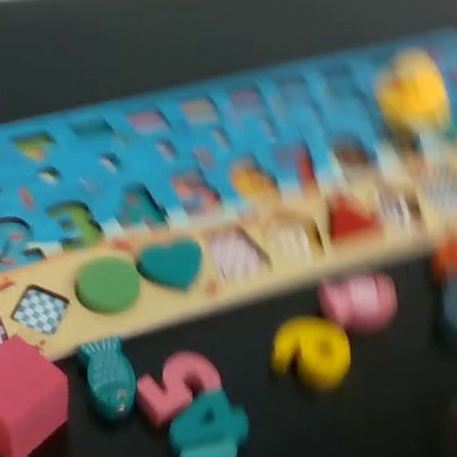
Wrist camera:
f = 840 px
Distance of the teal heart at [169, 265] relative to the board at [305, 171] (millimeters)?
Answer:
125 millimeters
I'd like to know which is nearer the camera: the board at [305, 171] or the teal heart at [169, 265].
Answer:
the teal heart
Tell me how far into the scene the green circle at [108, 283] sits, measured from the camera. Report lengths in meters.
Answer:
0.449 meters
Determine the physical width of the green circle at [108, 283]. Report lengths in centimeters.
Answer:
3.3 centimeters
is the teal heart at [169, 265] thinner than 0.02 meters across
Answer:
nope
